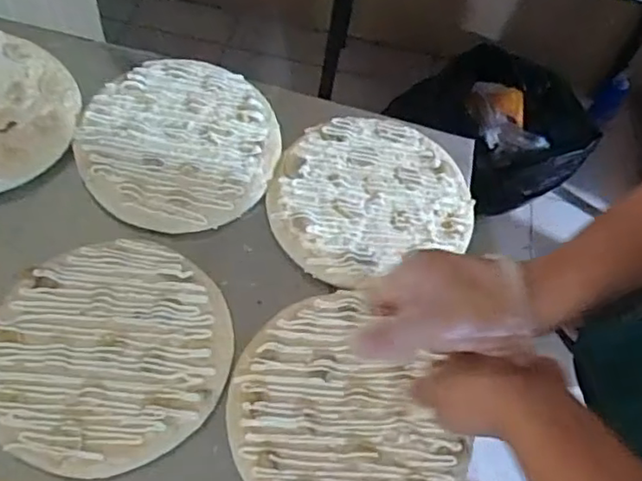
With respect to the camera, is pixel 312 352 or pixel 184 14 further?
pixel 184 14

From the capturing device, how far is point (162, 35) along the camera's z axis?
5.934ft

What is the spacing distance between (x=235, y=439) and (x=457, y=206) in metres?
0.31

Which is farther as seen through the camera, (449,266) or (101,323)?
(101,323)

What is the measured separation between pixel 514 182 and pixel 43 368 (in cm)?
117.2

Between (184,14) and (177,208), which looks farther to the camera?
(184,14)

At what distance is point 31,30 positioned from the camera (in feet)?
2.26

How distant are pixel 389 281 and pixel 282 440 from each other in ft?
0.58

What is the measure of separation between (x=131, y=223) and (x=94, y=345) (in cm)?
13.0

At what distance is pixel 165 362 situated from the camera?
515 millimetres

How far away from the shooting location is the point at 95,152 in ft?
2.01

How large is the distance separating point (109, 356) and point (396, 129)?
0.37 meters

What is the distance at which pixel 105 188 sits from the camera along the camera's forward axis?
0.60 metres

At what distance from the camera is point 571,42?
178.0cm

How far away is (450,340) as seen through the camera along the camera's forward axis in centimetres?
36.8

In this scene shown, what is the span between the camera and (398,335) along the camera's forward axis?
1.238 feet

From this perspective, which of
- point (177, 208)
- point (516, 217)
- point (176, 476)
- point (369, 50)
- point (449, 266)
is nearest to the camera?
point (449, 266)

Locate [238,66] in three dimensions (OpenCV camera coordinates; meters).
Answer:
(-0.243, -0.513, 1.824)

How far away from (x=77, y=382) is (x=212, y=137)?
0.887 feet

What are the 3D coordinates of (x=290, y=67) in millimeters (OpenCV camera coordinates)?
(-92, -517, 1848)

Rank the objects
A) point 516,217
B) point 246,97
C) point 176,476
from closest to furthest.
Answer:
point 176,476
point 246,97
point 516,217

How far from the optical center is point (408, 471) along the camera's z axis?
1.583 feet

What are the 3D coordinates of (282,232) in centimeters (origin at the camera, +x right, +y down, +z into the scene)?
(-3.7, -0.8, 60.0)
